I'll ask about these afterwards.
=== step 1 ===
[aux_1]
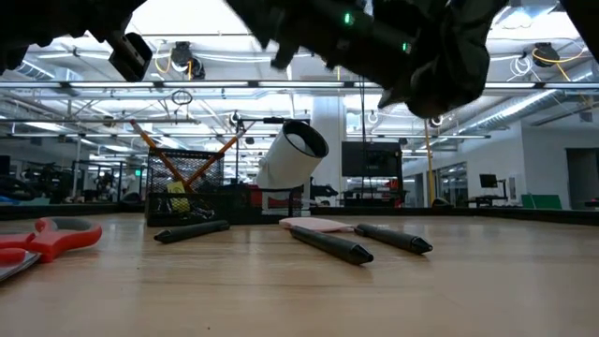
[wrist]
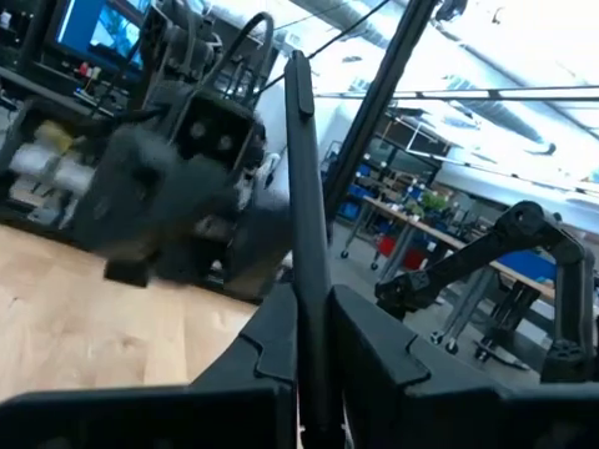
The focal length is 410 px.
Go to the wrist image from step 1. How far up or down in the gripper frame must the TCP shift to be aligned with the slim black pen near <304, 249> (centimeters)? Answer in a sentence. You need 1.6 centimeters up.
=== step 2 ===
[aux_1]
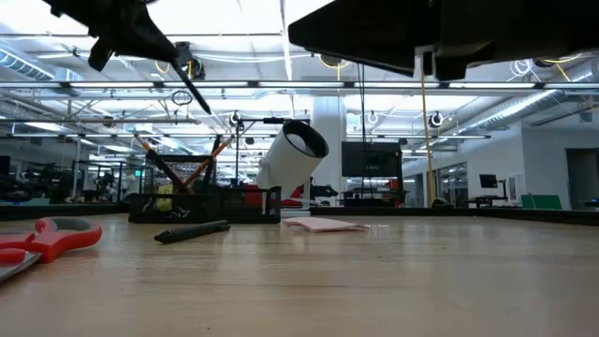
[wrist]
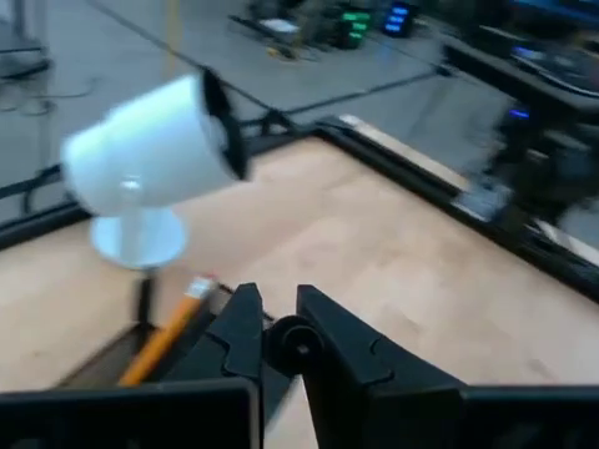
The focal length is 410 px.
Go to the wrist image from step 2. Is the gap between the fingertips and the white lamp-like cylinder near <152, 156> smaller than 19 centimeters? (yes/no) No.
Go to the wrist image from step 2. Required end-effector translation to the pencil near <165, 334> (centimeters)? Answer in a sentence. Move the gripper 5.7 centimeters to the left, 8.8 centimeters down and 11.1 centimeters forward.
